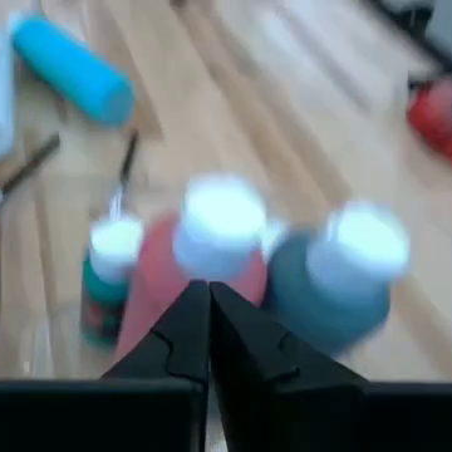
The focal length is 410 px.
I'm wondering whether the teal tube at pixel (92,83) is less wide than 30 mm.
No
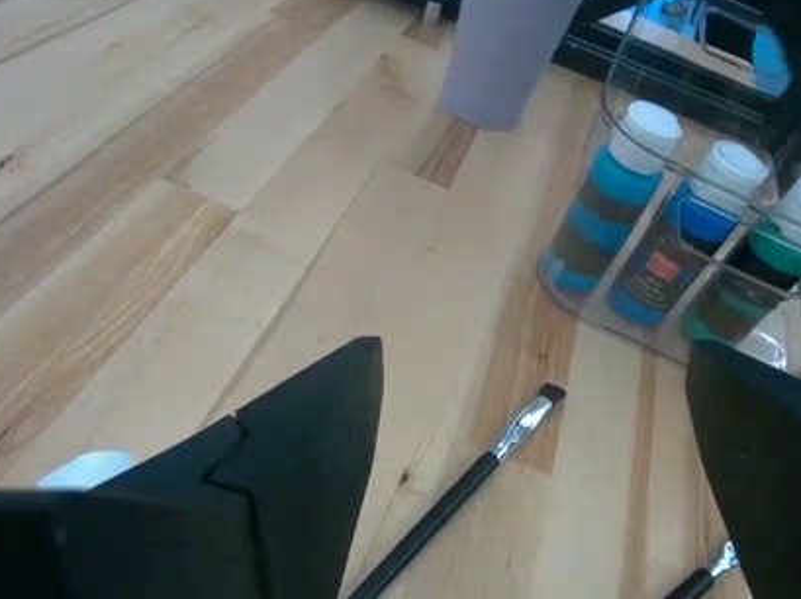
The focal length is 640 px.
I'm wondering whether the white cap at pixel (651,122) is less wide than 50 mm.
Yes
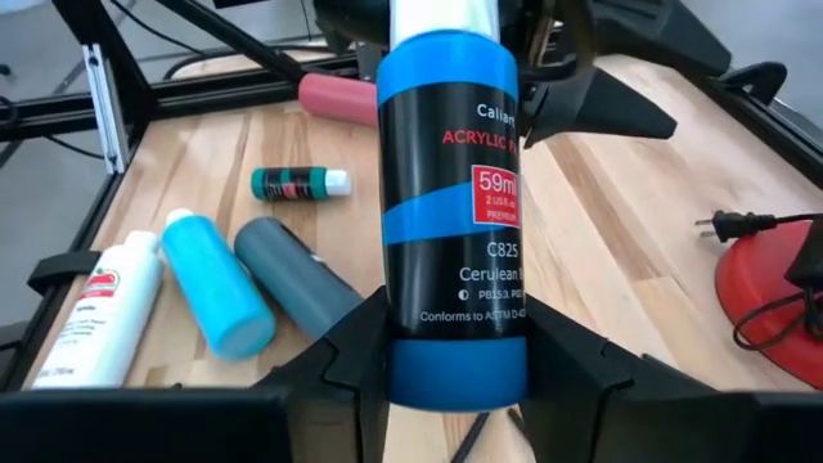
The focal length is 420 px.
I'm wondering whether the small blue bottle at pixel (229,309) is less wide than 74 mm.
Yes
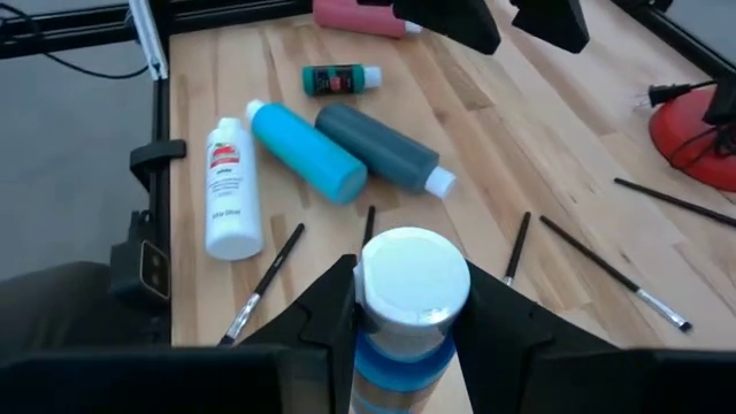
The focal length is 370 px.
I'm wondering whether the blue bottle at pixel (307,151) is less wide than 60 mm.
Yes
